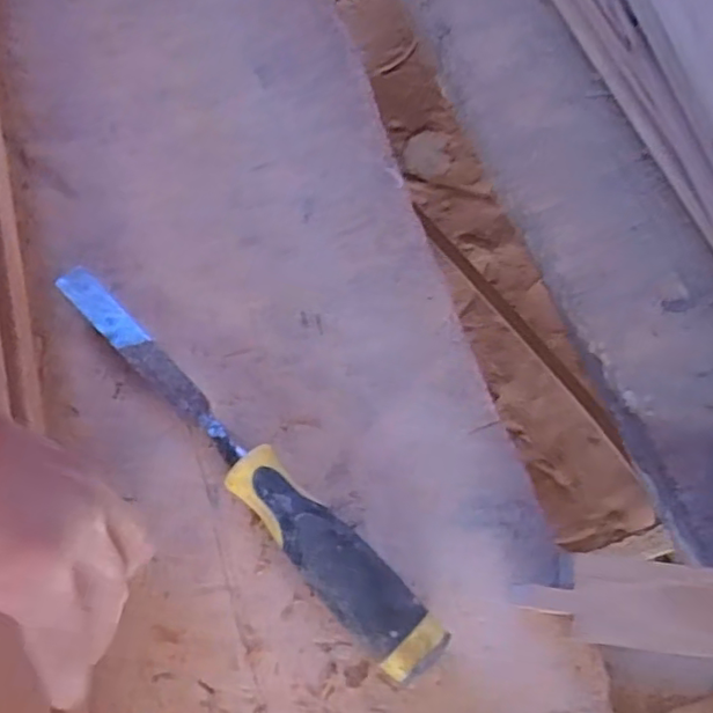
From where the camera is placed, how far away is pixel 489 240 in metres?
1.179

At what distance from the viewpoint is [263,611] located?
326 millimetres

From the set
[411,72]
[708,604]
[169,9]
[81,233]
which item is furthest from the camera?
[411,72]

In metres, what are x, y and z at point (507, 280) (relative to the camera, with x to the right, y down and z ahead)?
(0.250, -0.126, 1.143)

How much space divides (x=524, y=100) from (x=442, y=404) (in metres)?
0.204

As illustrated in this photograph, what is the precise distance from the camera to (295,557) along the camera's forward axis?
311mm

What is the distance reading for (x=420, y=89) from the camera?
1.302 metres

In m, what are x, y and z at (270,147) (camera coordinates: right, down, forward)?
(-0.052, -0.126, 0.417)

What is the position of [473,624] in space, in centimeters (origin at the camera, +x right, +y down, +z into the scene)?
(5.6, 12.7, 32.7)

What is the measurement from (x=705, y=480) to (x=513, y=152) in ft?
0.712

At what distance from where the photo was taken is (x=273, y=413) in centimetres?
36.0

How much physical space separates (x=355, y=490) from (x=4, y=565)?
0.169 m

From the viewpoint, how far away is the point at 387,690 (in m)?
0.317

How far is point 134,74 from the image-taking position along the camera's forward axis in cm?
43.0

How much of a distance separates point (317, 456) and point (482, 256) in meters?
0.880

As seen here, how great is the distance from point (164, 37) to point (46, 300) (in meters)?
0.190

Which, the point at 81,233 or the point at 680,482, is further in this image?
the point at 81,233

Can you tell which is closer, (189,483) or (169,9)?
(189,483)

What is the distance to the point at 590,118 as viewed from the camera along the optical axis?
430 millimetres

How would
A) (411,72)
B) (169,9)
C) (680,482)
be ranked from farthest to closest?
(411,72) → (169,9) → (680,482)

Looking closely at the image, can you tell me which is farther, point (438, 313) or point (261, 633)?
point (438, 313)

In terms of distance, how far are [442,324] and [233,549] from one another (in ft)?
0.523

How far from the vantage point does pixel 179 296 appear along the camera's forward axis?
38.1 cm
